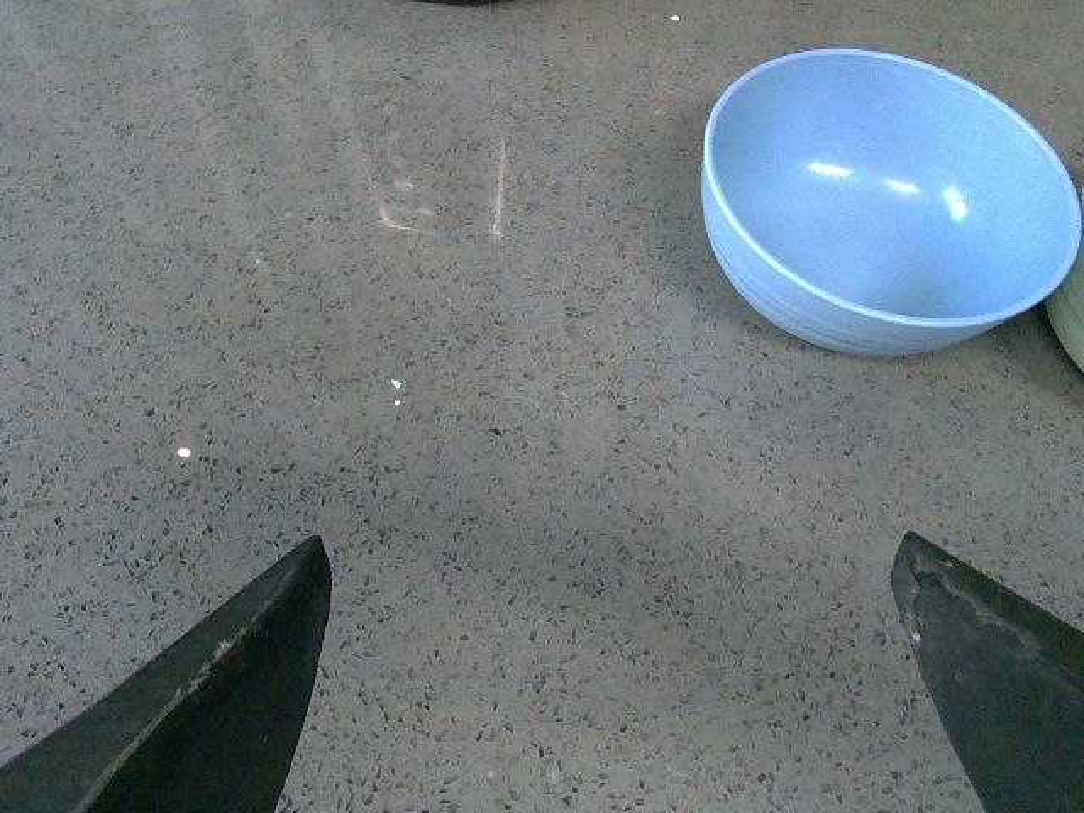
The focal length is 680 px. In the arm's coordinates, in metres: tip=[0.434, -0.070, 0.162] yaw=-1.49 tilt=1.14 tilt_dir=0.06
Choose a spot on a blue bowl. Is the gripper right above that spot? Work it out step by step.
Blue bowl: at (890, 212)
Where the gripper would land: (542, 721)
Offset right in the picture ≈ 0.145 m
Offset up in the picture ≈ 0.199 m
Picture right, in the arm's axes = (cos(yaw), sin(yaw)) = (cos(-1.49), sin(-1.49)) = (0.081, -0.997)
Picture up, in the arm's axes = (-sin(yaw), cos(yaw)) = (0.997, 0.081)
Move = offset right * picture right + offset up * picture up = 0.145 * (0.081, -0.997) + 0.199 * (0.997, 0.081) = (0.210, -0.128) m
Target = tip + move = (0.434, -0.070) + (0.210, -0.128) = (0.644, -0.198) m
Length of the move = sqrt(0.210^2 + (-0.128)^2) = 0.246 m
Lined up (within 0.02 m)? 0.246 >= 0.02, so no
